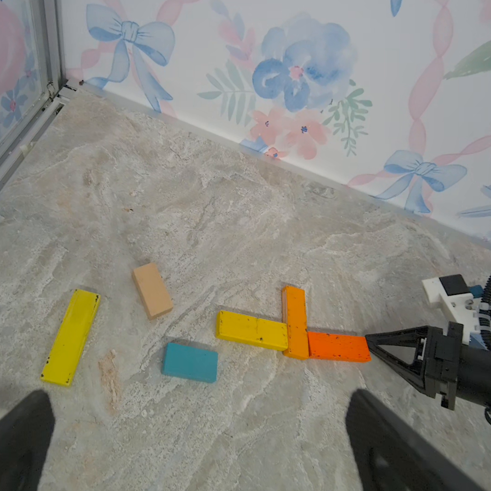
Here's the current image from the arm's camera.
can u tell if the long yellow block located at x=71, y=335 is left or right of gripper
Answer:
Left for the long yellow block located at x=71, y=335.
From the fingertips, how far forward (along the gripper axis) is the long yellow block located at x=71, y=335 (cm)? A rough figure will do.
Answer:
Looks like 17 cm.
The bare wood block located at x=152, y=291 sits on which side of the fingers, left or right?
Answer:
I'm going with left.
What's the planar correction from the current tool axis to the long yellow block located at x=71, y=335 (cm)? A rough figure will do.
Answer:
Go 13 cm to the left and 15 cm down.
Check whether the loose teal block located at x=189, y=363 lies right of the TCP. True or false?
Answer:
False.
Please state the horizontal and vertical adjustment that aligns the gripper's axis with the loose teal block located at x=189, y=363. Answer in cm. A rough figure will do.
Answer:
The alignment correction needed for the loose teal block located at x=189, y=363 in the tool frame is 1 cm to the left and 19 cm down.
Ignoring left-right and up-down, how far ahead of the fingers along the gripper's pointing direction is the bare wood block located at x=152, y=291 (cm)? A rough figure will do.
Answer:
Roughly 23 cm ahead of the tips.
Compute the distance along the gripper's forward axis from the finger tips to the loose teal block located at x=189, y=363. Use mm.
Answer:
I'd say 173 mm.
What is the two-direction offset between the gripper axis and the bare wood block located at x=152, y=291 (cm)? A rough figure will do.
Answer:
To center the bare wood block located at x=152, y=291 on the tool axis, the gripper moves 6 cm to the left and 14 cm down.
